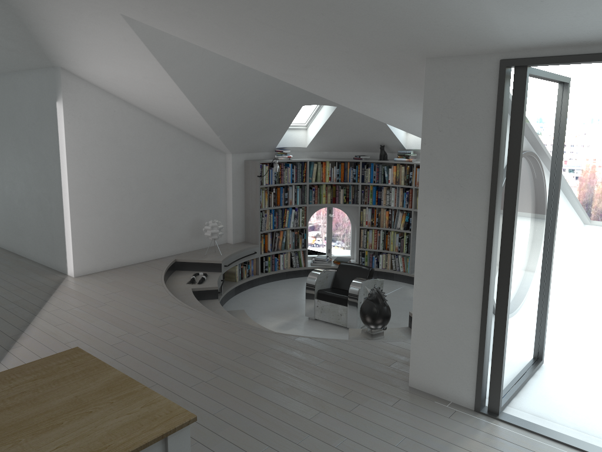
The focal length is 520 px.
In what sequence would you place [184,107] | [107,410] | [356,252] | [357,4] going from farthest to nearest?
1. [356,252]
2. [184,107]
3. [357,4]
4. [107,410]

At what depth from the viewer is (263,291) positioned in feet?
27.4

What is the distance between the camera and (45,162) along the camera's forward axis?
6.80 m

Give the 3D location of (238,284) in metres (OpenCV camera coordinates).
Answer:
(-0.99, 1.17, 8.20)

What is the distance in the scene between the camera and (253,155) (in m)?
8.66

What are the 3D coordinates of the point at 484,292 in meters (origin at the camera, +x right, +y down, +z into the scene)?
(1.24, 0.56, 3.54)

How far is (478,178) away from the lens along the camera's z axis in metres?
3.48

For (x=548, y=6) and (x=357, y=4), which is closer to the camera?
(x=548, y=6)

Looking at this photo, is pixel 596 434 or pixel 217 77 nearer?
pixel 596 434

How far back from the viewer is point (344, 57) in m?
3.95

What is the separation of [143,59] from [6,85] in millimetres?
3309

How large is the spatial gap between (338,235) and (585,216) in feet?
65.1

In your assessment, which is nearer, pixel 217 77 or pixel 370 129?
pixel 217 77

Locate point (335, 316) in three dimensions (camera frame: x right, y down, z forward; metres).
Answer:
(0.46, 1.41, 6.94)

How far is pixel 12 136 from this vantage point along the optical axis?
7.38 m

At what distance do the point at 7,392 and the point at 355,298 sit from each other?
483 cm

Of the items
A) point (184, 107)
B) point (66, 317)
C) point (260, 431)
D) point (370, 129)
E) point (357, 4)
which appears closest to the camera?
point (357, 4)

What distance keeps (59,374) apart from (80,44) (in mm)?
3863

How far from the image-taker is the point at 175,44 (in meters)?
5.01

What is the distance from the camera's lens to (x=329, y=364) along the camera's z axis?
14.3 feet

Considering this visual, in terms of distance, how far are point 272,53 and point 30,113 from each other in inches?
169

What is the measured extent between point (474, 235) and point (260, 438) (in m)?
1.95

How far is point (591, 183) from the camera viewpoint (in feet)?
61.0
